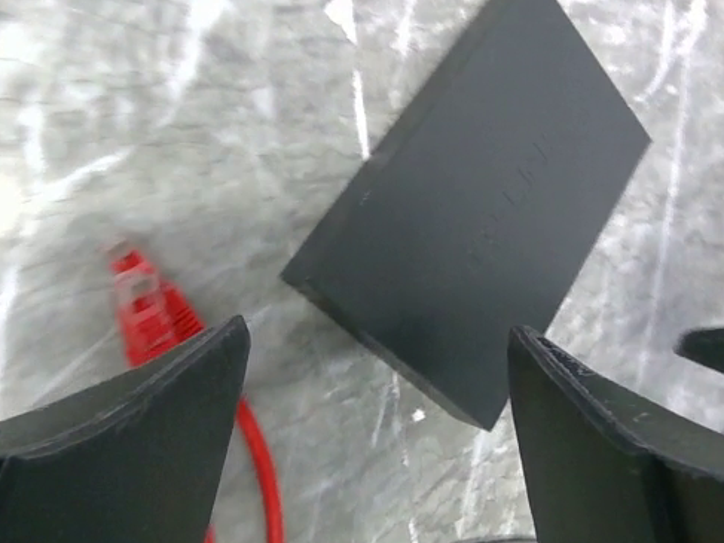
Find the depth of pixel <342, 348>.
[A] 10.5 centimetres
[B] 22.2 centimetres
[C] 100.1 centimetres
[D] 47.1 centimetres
B
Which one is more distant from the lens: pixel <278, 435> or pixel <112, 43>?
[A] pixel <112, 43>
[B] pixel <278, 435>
B
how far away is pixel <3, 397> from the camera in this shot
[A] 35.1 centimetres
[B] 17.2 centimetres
B
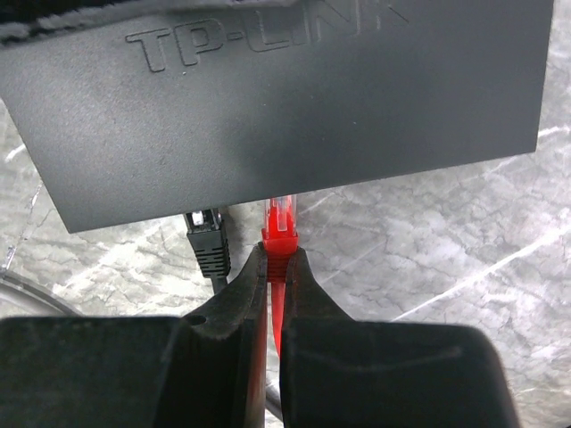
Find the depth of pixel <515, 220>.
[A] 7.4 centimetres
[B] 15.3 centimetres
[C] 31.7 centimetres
B
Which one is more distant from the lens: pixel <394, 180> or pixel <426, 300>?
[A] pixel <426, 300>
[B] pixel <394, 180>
A
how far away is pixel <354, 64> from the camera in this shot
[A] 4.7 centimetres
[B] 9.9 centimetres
B
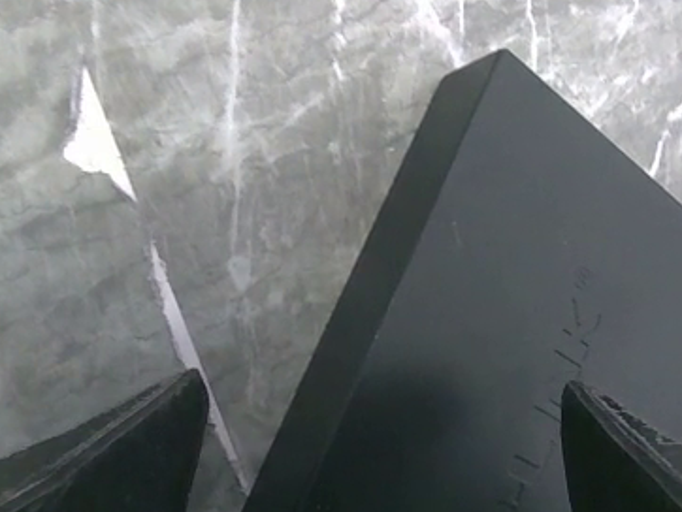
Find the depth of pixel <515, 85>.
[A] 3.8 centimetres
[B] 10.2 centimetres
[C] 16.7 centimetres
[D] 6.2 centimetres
C
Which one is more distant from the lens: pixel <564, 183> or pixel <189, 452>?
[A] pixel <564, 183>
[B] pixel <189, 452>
A
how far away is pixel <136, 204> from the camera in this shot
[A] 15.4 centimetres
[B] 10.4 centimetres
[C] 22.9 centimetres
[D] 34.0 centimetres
A
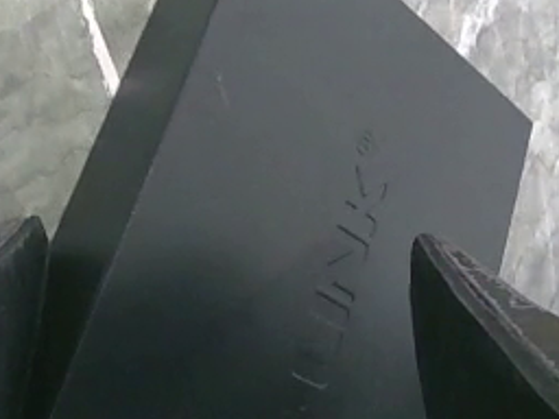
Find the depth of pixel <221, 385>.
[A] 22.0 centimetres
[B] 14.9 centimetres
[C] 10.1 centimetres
B
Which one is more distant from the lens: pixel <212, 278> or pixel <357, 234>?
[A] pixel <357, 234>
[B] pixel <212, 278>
A
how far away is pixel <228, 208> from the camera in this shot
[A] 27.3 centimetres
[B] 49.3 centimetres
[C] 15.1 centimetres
C
